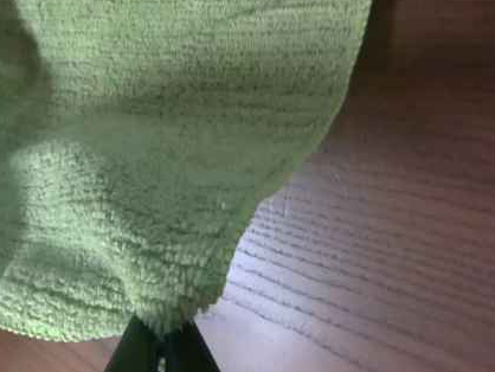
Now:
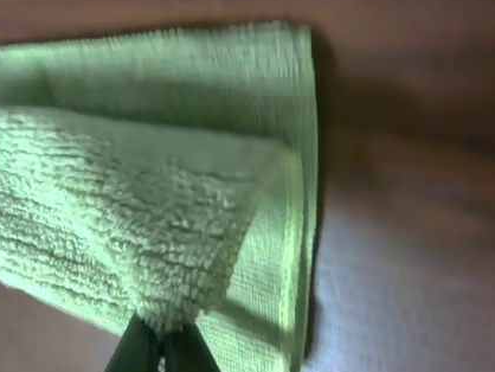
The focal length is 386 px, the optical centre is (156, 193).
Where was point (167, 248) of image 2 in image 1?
moved
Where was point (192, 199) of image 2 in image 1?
moved
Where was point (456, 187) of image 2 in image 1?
out of view
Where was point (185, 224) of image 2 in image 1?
moved
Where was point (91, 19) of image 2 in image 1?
out of view
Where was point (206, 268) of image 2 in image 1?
moved
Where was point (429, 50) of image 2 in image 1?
out of view
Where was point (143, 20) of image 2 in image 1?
out of view
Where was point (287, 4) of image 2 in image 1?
out of view
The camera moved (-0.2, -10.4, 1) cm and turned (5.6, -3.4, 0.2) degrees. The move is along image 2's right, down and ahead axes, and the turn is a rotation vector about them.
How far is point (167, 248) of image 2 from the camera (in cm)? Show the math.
Same point in image 1: it moved, so can't triangulate
Depth by eye: about 9.5 cm
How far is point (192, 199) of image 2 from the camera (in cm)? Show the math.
Same point in image 1: it moved, so can't triangulate
Depth by eye: about 10.5 cm
